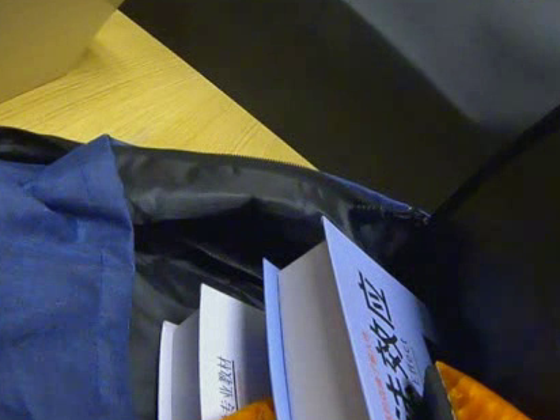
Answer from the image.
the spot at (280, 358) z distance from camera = 13.1 cm
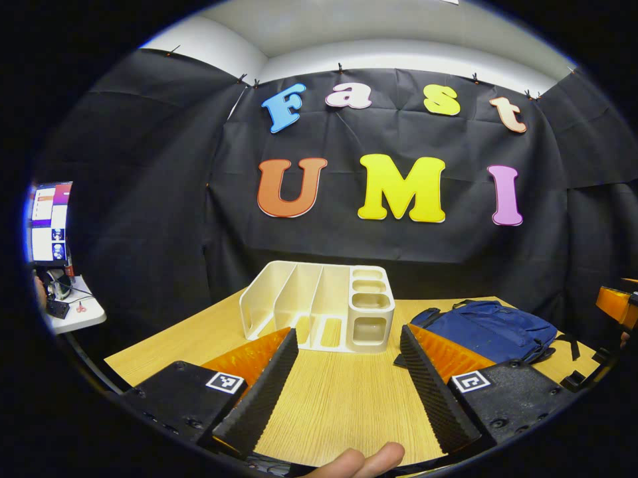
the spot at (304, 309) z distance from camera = 62.5 cm
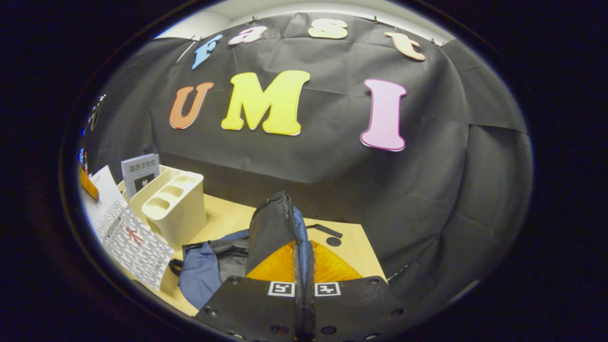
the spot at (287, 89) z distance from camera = 48.1 cm
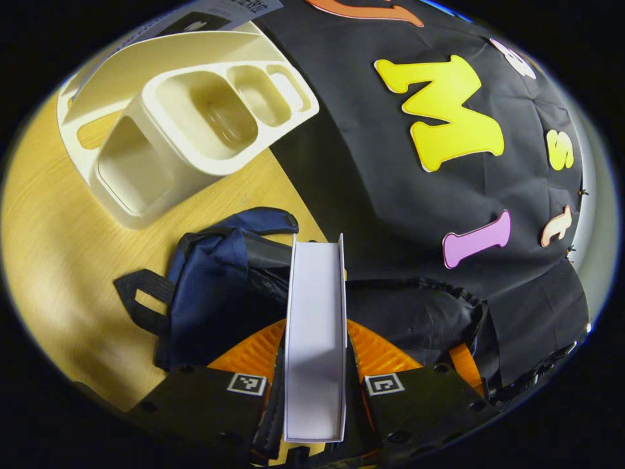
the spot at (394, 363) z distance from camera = 7.9 cm
